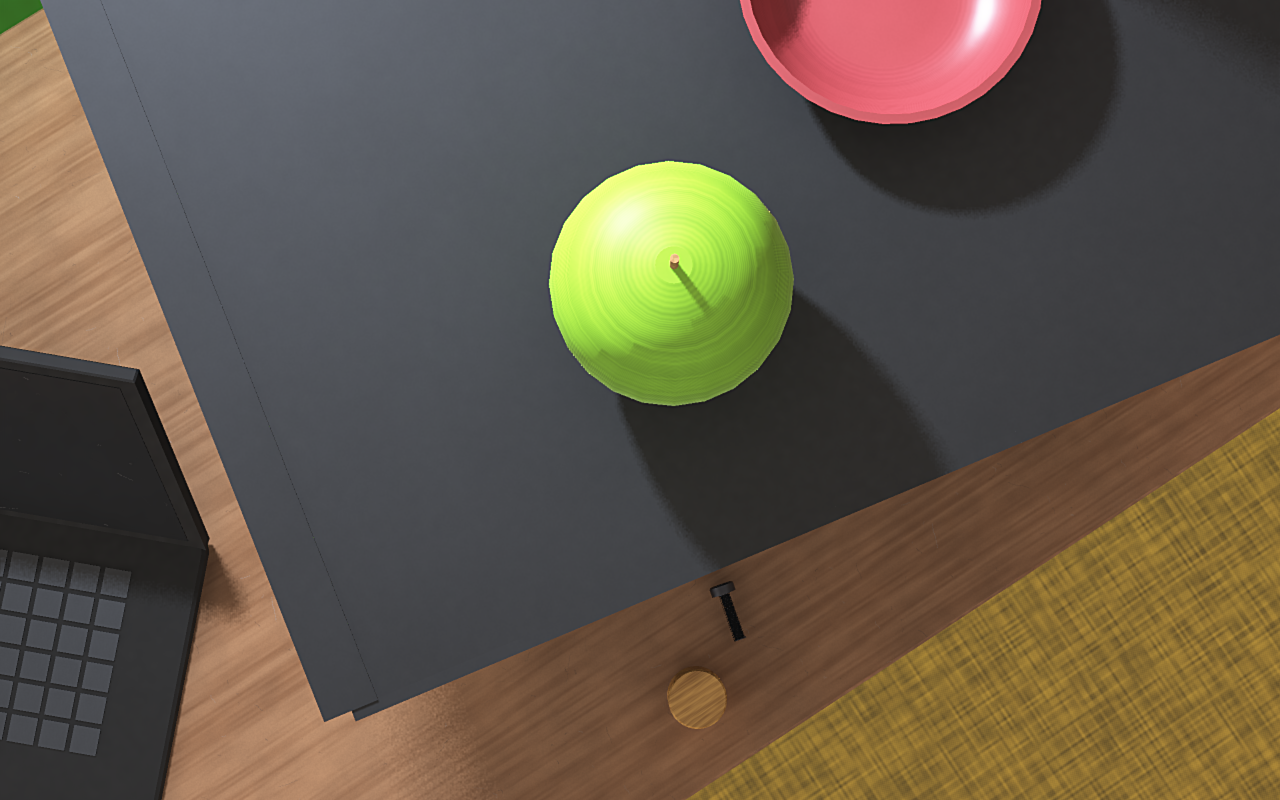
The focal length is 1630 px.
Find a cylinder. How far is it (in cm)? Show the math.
Location: (696, 697)
Edge pixels: (683, 670), (710, 725)
Span in pixels = √((710 − 683)² + (725 − 670)²) = 61 px
Physical span ≈ 3.6 cm
Distance = focal length × physical span ÷ span in pixels = 1630 × 3.6 ÷ 61 = 96.2 cm
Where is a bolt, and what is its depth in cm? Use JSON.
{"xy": [729, 608], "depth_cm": 98.6}
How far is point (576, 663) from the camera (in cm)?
99.4
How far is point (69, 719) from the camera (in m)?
0.978
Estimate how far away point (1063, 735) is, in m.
1.614
